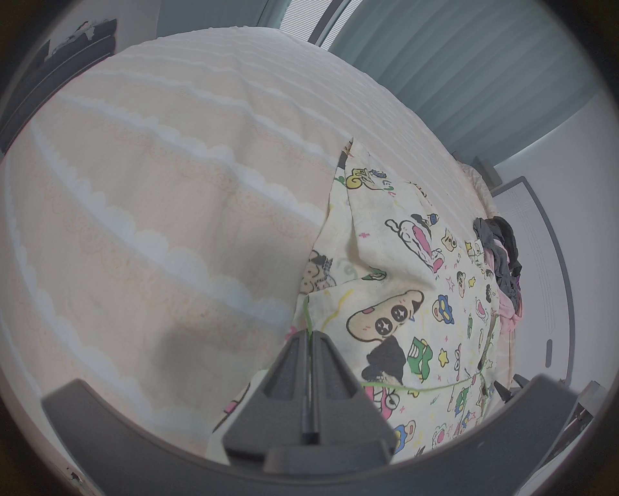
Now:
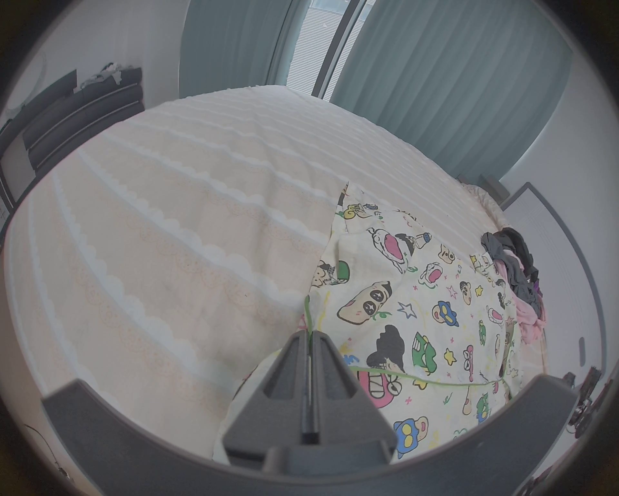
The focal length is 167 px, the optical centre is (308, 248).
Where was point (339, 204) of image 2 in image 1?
[341, 167]
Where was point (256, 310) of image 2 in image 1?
[221, 335]
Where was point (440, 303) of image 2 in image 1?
[440, 298]
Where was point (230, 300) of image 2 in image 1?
[181, 322]
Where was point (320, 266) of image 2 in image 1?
[312, 260]
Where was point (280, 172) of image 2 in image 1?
[261, 116]
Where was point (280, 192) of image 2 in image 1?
[258, 143]
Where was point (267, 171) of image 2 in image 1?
[242, 113]
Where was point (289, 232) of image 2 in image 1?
[268, 204]
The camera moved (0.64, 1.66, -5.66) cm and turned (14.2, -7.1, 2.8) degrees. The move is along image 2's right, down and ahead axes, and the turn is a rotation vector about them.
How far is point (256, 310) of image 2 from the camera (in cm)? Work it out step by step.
In image 1: (221, 335)
Lens distortion: too large to triangulate
Depth by eye ≈ 12.3 cm
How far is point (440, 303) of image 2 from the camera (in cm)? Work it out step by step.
In image 1: (440, 298)
Lens distortion: too large to triangulate
Depth by eye ≈ 18.2 cm
